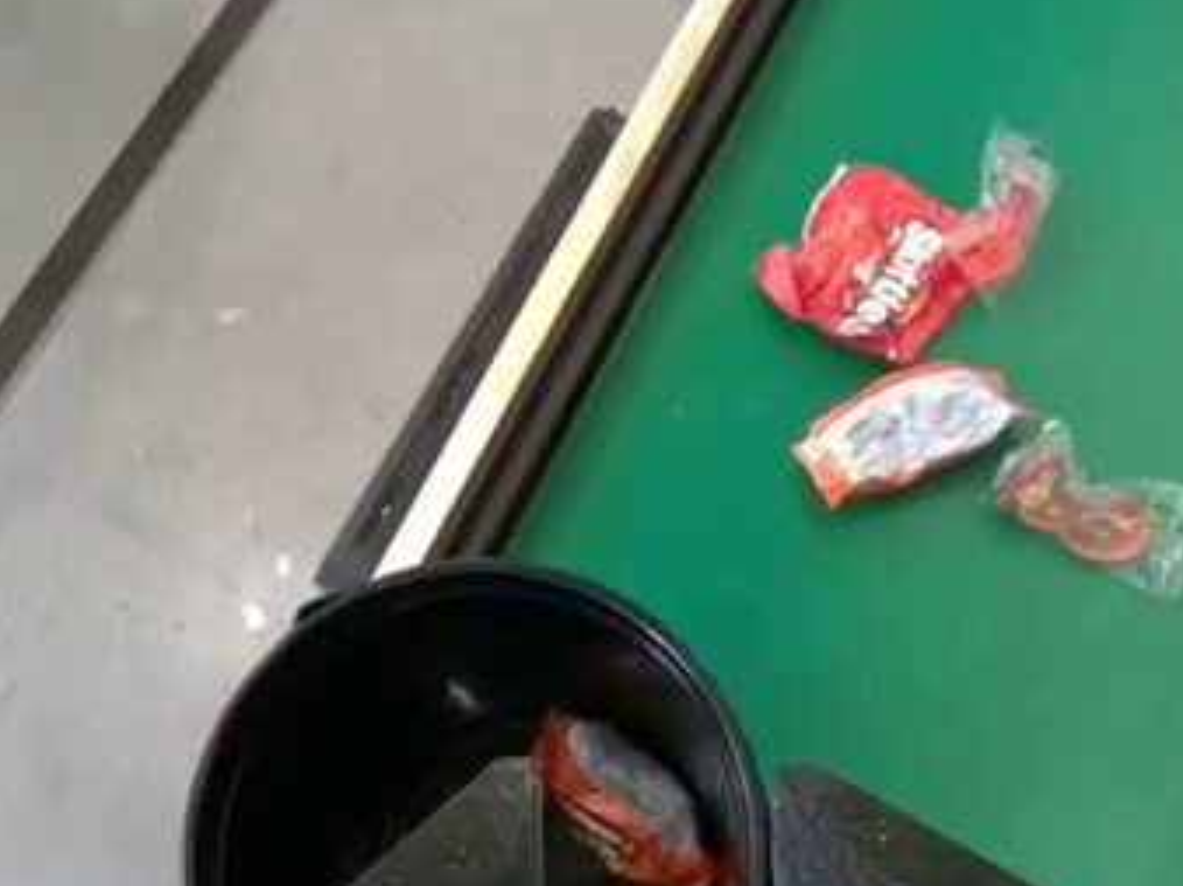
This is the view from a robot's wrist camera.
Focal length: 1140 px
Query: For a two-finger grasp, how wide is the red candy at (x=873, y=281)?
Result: ~6.9 centimetres
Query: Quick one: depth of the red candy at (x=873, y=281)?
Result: ~42.1 centimetres
